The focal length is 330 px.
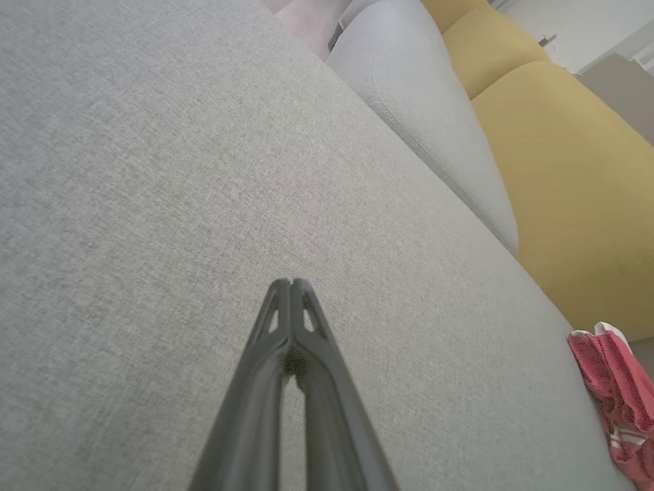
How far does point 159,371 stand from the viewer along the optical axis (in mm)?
120

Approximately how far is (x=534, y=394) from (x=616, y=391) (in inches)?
8.90

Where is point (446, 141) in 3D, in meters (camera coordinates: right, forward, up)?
(0.247, 0.733, 0.217)

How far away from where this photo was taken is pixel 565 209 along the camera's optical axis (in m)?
0.894

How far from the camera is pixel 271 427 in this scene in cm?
6.0

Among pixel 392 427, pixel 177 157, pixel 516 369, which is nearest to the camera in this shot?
pixel 177 157

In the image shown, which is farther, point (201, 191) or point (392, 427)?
point (392, 427)

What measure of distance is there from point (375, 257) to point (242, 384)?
18.6 centimetres

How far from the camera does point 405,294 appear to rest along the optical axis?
246 millimetres

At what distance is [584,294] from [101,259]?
3.110ft

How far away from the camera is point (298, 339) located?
0.077 m

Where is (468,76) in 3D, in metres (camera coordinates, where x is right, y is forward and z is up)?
(0.702, 1.763, 0.846)

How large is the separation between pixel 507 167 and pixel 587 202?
1.076ft

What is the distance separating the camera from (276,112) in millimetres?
244

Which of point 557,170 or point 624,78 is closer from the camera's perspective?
point 557,170

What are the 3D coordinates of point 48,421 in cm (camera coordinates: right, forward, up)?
(-9.0, 9.4, -5.7)

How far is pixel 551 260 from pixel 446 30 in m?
2.357

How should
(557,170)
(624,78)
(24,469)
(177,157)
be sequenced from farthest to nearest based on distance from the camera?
(624,78), (557,170), (177,157), (24,469)

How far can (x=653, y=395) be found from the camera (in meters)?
0.464

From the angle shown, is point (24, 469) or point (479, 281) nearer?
point (24, 469)

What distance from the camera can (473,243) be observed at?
39.9cm

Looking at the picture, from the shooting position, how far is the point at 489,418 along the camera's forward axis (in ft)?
0.832

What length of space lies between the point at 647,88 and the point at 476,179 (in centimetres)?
116.1
